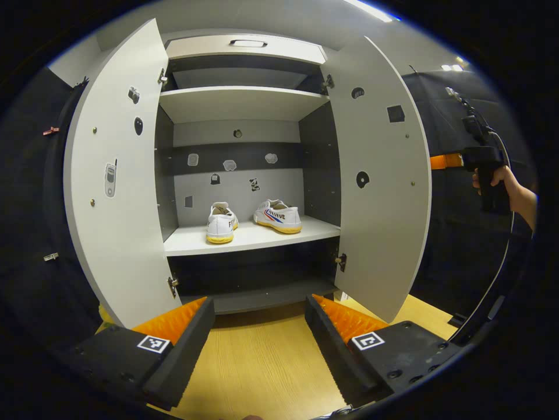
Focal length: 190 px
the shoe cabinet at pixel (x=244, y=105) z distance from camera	493 mm
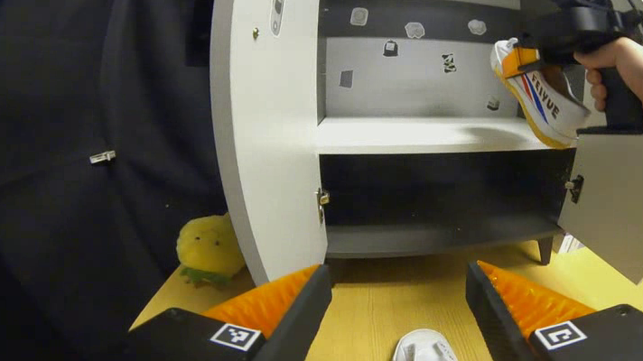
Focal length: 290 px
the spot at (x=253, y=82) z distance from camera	187 mm
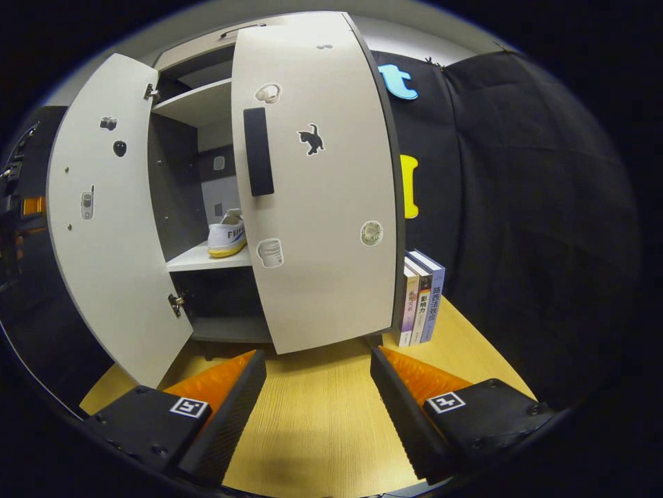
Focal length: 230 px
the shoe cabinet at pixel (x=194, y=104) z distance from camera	351 mm
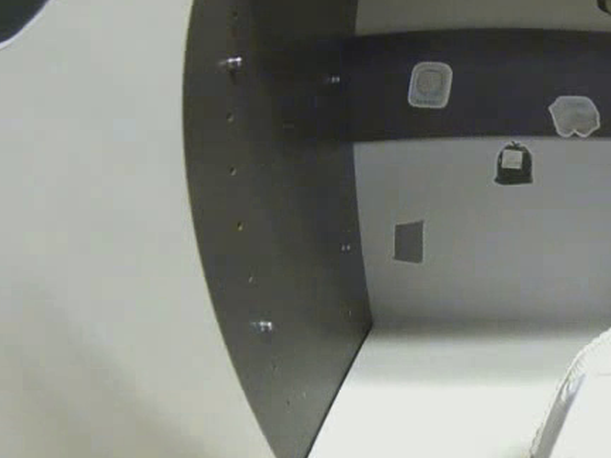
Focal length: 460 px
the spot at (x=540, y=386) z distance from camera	289 mm
